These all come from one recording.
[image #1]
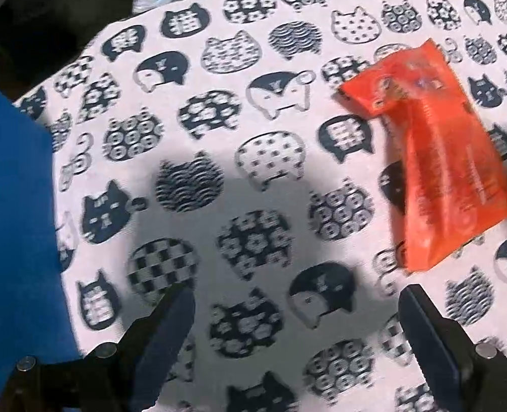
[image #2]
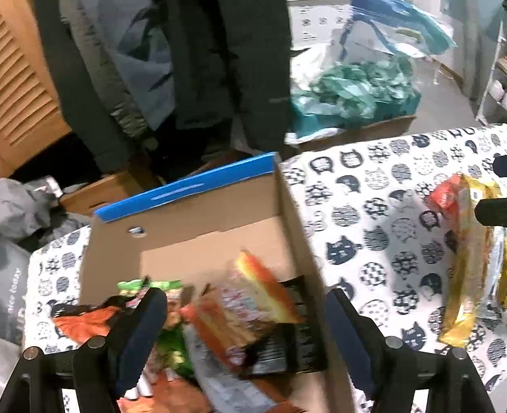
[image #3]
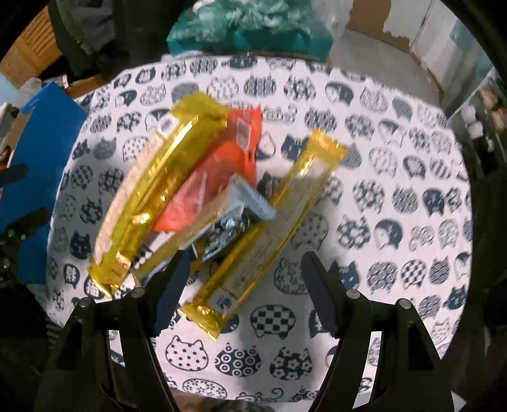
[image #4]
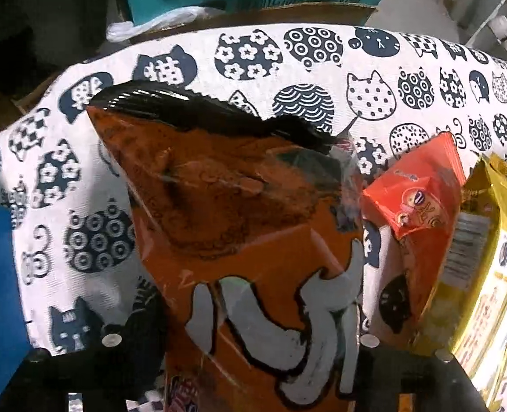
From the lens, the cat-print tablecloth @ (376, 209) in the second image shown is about 13 in away.
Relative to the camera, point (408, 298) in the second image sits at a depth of 10 in.
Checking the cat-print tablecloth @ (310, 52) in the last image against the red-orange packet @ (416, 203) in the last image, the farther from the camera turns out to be the cat-print tablecloth.
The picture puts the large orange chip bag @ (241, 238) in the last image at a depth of 3 in.
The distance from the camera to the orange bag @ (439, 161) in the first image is 6 in.
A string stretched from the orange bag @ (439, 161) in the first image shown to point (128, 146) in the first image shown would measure 7 in.
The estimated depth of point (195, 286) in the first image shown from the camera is 7 in.
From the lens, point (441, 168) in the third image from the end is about 14 in away.
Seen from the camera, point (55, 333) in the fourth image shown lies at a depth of 4 in.
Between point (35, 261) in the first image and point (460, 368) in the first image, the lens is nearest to point (460, 368) in the first image.
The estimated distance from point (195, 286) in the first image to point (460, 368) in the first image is 5 in.
